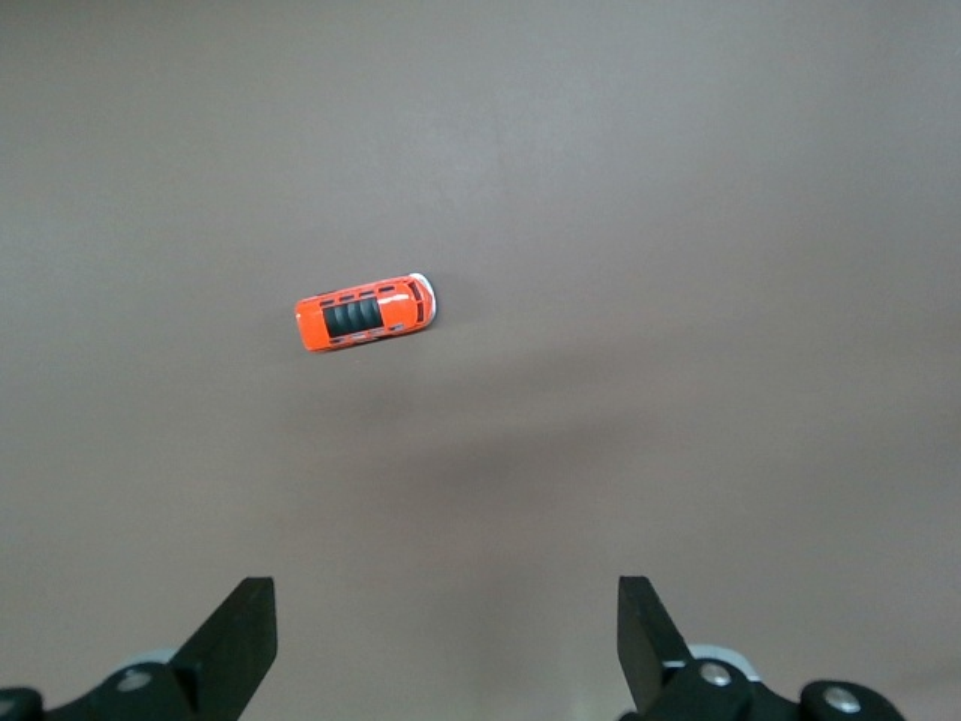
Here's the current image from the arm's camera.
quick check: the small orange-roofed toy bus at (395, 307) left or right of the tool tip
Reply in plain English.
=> Relative to the gripper, the small orange-roofed toy bus at (395, 307) is on the left.
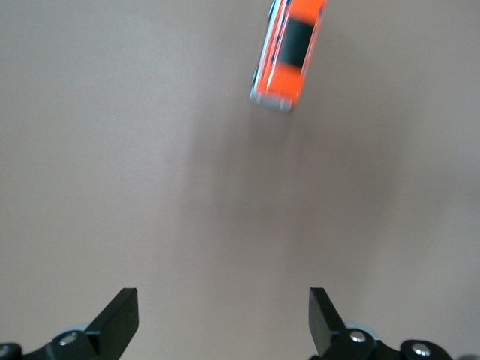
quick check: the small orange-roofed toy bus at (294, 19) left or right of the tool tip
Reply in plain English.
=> Relative to the gripper, the small orange-roofed toy bus at (294, 19) is on the right.
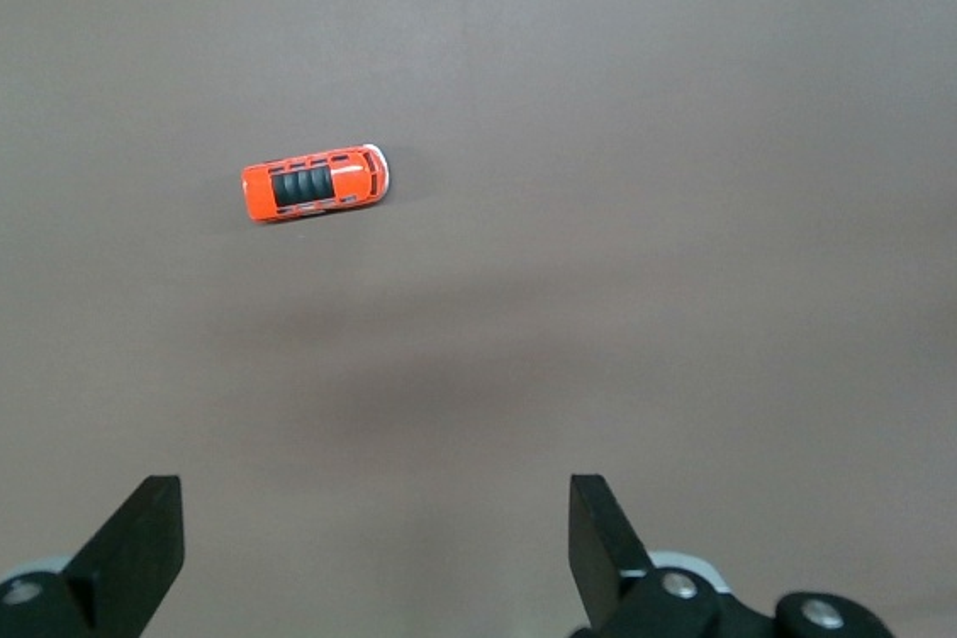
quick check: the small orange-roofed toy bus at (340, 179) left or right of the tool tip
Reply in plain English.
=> Relative to the gripper, the small orange-roofed toy bus at (340, 179) is on the left.
